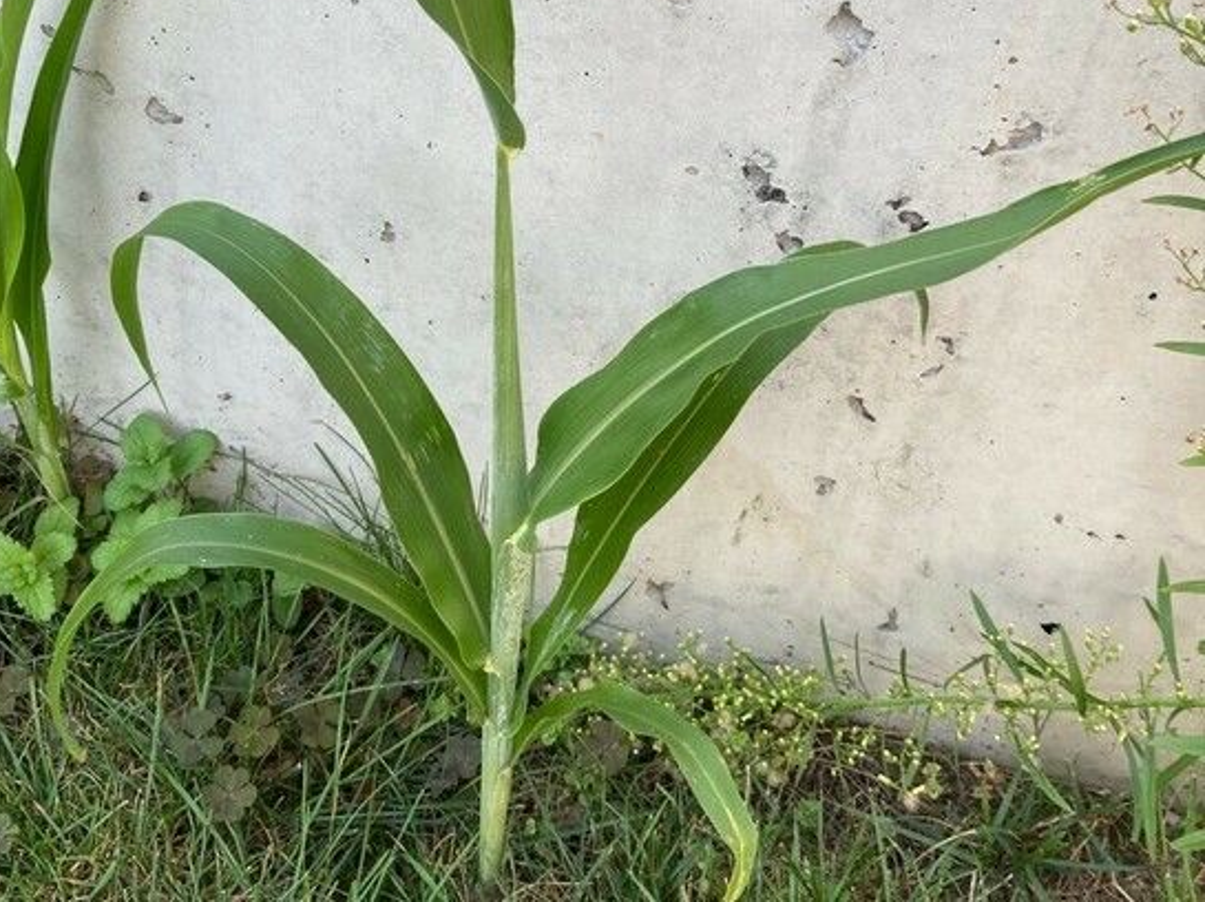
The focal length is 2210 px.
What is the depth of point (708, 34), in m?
1.066
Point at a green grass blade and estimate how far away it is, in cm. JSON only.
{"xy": [43, 151], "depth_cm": 118.7}
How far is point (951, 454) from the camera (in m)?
1.171
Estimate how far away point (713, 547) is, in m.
1.257
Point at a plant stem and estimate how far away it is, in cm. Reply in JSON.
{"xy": [505, 540], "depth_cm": 102.6}
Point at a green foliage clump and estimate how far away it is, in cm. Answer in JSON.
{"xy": [34, 562], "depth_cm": 126.8}
